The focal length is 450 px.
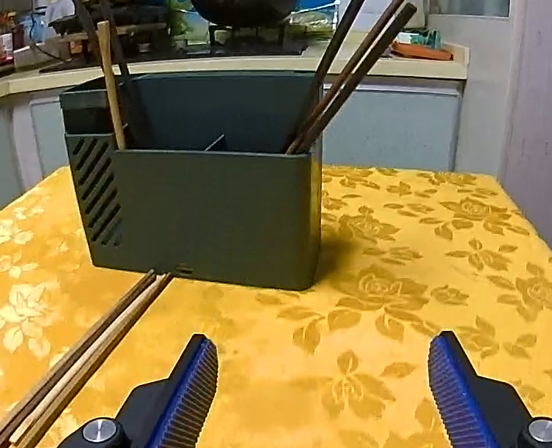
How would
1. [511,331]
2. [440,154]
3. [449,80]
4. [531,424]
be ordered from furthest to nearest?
[440,154], [449,80], [511,331], [531,424]

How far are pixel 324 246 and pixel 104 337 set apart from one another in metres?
0.215

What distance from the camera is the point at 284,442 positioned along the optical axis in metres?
0.228

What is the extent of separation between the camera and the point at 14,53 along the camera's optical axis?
125.4 cm

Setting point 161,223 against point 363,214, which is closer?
point 161,223

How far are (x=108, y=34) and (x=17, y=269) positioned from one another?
0.249 metres

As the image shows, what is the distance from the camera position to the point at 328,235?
17.34 inches

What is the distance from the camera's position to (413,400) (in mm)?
248

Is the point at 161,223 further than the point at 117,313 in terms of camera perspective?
Yes

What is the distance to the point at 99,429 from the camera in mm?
76

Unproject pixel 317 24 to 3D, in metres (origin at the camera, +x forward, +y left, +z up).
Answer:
(1.441, -0.131, 0.687)

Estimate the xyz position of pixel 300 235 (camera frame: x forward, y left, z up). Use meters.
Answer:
(0.337, -0.018, -0.008)

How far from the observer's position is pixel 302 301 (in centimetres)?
34.8

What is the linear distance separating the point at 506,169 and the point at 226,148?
2.022ft

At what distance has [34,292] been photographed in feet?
1.192

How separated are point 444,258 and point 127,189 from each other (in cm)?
28.4

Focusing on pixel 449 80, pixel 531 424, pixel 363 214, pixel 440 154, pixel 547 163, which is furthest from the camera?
pixel 440 154

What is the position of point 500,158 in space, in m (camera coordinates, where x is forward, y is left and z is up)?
(0.760, -0.414, 0.125)

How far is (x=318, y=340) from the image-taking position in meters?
0.304

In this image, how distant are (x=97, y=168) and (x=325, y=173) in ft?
1.051

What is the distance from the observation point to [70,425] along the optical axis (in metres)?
0.236

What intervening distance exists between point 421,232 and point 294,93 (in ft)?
0.672

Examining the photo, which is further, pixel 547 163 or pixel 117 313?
pixel 547 163
